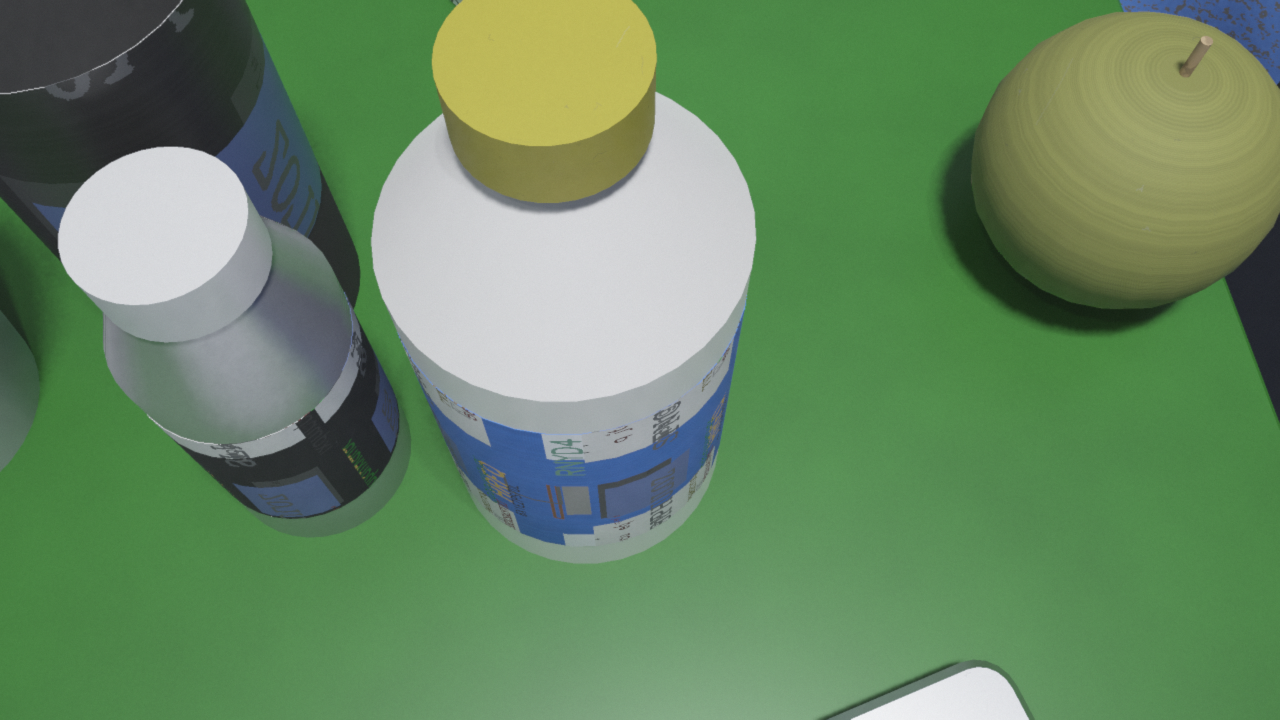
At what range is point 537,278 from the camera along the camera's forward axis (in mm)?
160

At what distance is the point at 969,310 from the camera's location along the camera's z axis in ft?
0.940

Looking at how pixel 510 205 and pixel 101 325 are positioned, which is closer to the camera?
pixel 510 205

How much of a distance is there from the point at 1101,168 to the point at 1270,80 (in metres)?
0.046

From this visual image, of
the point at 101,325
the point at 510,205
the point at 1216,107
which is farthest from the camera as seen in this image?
the point at 101,325

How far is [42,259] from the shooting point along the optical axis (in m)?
0.293

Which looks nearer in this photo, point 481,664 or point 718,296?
point 718,296

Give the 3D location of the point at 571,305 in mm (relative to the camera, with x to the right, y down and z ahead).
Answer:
(-10, -8, 162)

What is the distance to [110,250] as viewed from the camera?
173 mm

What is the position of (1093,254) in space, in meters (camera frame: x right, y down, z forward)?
(0.102, -0.024, 0.246)

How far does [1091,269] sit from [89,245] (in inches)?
8.08

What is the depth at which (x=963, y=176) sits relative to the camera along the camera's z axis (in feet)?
1.000

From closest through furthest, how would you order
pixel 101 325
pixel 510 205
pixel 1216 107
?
pixel 510 205, pixel 1216 107, pixel 101 325

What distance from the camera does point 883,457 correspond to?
269mm

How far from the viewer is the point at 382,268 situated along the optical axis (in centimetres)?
17.8

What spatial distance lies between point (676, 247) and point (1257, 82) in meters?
0.156

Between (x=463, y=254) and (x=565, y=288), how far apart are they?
0.016 meters

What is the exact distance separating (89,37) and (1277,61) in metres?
1.401

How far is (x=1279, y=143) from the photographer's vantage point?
0.239 metres

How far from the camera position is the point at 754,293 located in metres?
0.289

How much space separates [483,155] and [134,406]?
0.172m

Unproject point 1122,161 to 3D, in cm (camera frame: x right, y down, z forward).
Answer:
(10.4, -4.3, 23.5)
